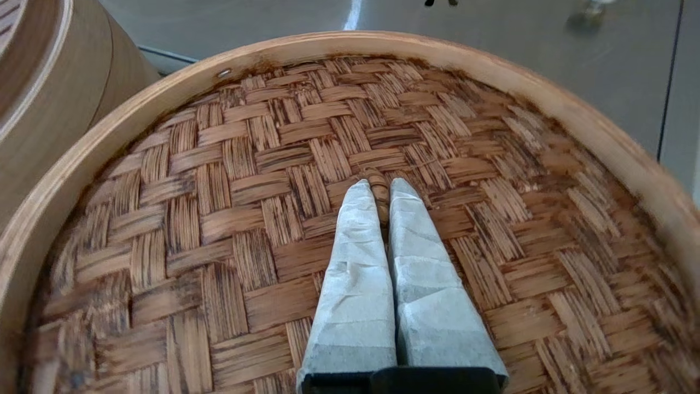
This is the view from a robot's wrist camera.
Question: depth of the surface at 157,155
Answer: Roughly 0.173 meters

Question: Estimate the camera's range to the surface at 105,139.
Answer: Roughly 0.170 meters

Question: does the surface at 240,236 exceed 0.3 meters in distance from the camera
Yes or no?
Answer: No

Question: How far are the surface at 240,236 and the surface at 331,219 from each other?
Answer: Roughly 0.042 meters

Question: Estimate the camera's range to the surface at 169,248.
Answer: Roughly 0.154 meters

